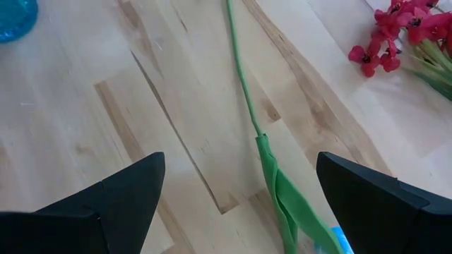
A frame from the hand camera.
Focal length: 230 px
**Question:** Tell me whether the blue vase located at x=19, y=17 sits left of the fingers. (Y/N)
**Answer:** Y

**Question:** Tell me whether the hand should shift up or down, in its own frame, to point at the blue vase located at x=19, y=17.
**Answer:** up

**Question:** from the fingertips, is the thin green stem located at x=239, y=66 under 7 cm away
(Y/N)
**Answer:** N

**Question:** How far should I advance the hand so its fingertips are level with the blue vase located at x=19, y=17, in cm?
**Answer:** 12.7 cm

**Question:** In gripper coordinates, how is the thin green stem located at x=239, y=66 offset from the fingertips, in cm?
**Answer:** 0.2 cm to the right, 3.1 cm up and 12.3 cm forward

